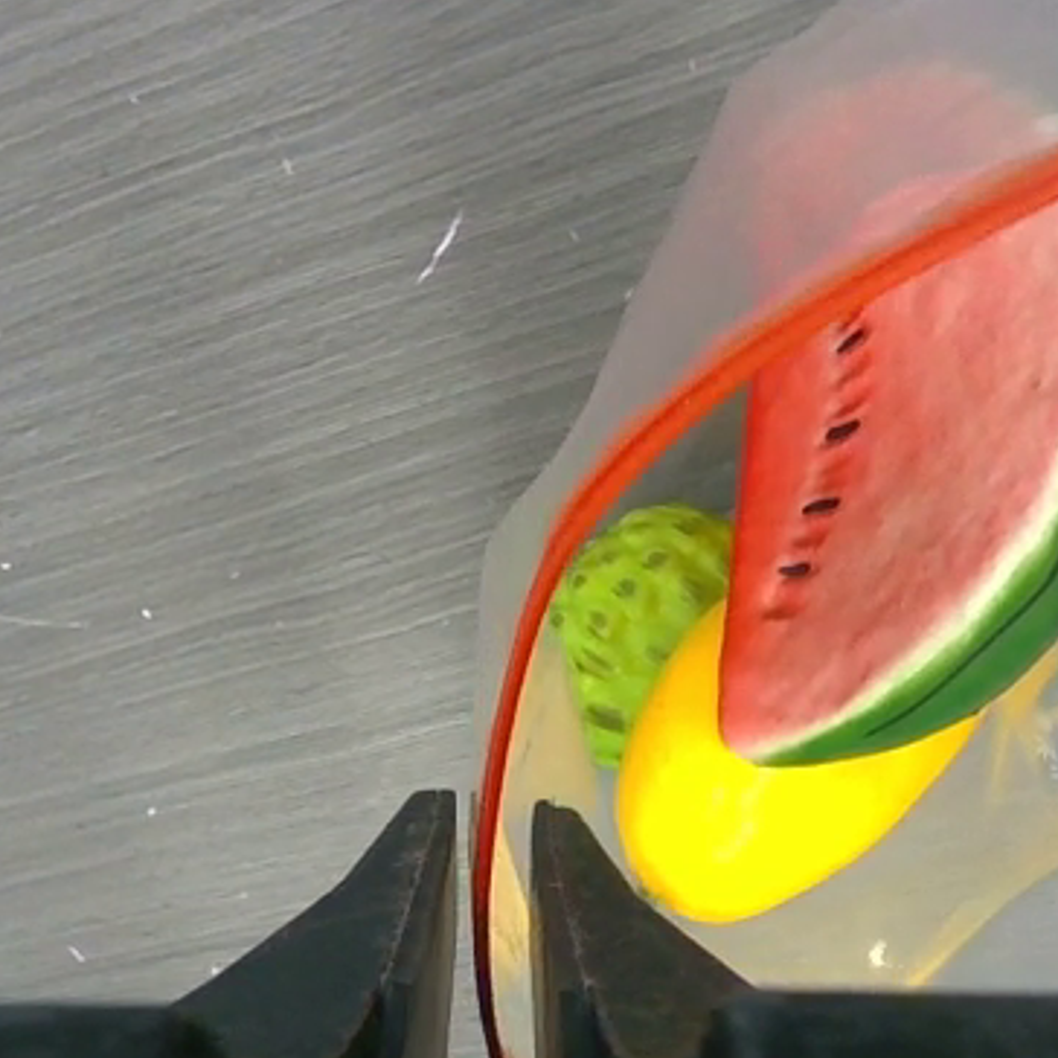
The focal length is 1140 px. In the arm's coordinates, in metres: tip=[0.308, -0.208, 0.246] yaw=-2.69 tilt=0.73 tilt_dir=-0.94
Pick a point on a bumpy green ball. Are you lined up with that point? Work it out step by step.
Bumpy green ball: at (629, 591)
Where the gripper would land if lowered straight down: (583, 658)
Offset right in the image ≈ 0.012 m
Offset up in the image ≈ 0.018 m
Image right, in the arm's axes = (cos(yaw), sin(yaw)) = (cos(-2.69), sin(-2.69)) = (-0.900, -0.436)
Image up, in the arm's axes = (-sin(yaw), cos(yaw)) = (0.436, -0.900)
Move = offset right × image right + offset up × image up = 0.012 × (-0.900, -0.436) + 0.018 × (0.436, -0.900) = (-0.003, -0.021) m
Target = tip + move = (0.308, -0.208) + (-0.003, -0.021) = (0.305, -0.229) m
Length of the move = √((-0.003)² + (-0.021)²) = 0.021 m
Lined up (within 0.02 m)? 0.021 ≥ 0.02, so no
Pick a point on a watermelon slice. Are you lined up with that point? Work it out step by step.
Watermelon slice: at (922, 463)
Where the gripper would land if lowered straight down: (583, 658)
Offset right in the image ≈ 0.066 m
Offset up in the image ≈ 0.048 m
Image right, in the arm's axes = (cos(yaw), sin(yaw)) = (cos(-2.69), sin(-2.69)) = (-0.900, -0.436)
Image up, in the arm's axes = (-sin(yaw), cos(yaw)) = (0.436, -0.900)
Move = offset right × image right + offset up × image up = 0.066 × (-0.900, -0.436) + 0.048 × (0.436, -0.900) = (-0.038, -0.072) m
Target = tip + move = (0.308, -0.208) + (-0.038, -0.072) = (0.270, -0.280) m
Length of the move = √((-0.038)² + (-0.072)²) = 0.081 m
Lined up (within 0.02 m)? 0.081 ≥ 0.02, so no
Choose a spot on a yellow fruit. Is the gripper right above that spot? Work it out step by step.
Yellow fruit: at (736, 815)
Where the gripper would land if lowered straight down: (583, 658)
Offset right in the image ≈ 0.038 m
Offset up in the image ≈ -0.025 m
Image right, in the arm's axes = (cos(yaw), sin(yaw)) = (cos(-2.69), sin(-2.69)) = (-0.900, -0.436)
Image up, in the arm's axes = (-sin(yaw), cos(yaw)) = (0.436, -0.900)
Move = offset right × image right + offset up × image up = 0.038 × (-0.900, -0.436) + (-0.025) × (0.436, -0.900) = (-0.045, 0.006) m
Target = tip + move = (0.308, -0.208) + (-0.045, 0.006) = (0.263, -0.202) m
Length of the move = √((-0.045)² + 0.006²) = 0.045 m
Lined up (within 0.02 m)? 0.045 ≥ 0.02, so no
